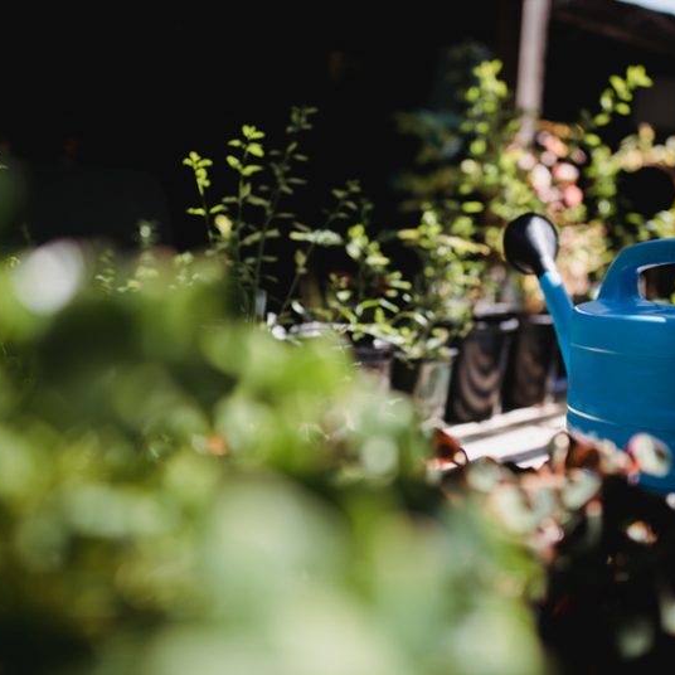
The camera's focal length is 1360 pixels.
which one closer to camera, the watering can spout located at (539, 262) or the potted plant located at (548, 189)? The watering can spout.
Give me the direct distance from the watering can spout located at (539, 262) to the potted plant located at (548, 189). 101.1 cm.
